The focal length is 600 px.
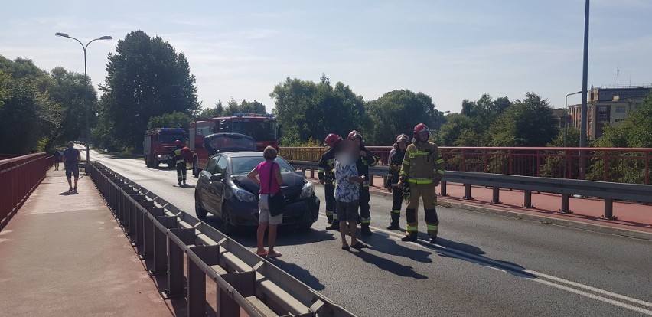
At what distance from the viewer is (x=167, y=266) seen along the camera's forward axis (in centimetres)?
614

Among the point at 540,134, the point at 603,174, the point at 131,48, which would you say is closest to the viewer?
the point at 603,174

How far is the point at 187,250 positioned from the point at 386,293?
236 cm

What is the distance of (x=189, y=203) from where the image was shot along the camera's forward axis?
15.4m

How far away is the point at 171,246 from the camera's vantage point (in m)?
5.73

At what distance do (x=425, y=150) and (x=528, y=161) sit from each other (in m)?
5.98

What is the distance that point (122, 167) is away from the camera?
134 ft

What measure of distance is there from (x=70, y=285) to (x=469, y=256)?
5.05m

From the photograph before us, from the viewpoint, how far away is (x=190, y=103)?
7550 cm

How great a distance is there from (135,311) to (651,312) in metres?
4.76

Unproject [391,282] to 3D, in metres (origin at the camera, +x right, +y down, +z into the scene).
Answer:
(0.73, 1.39, 6.66)

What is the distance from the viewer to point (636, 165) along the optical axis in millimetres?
11430

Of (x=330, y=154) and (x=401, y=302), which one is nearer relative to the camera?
(x=401, y=302)

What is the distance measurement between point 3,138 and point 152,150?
8776 millimetres

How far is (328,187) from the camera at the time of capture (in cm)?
1049

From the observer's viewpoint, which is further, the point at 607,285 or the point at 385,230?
the point at 385,230

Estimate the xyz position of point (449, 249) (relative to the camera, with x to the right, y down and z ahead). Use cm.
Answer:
(180, 132, 870)

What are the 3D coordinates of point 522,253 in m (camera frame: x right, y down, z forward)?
(2.78, 1.34, 8.46)

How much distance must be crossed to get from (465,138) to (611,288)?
60262 millimetres

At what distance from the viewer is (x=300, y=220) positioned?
32.0 feet

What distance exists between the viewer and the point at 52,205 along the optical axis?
1536cm

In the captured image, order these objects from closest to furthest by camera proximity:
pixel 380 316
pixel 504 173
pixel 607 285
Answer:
pixel 380 316, pixel 607 285, pixel 504 173

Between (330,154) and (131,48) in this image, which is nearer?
(330,154)
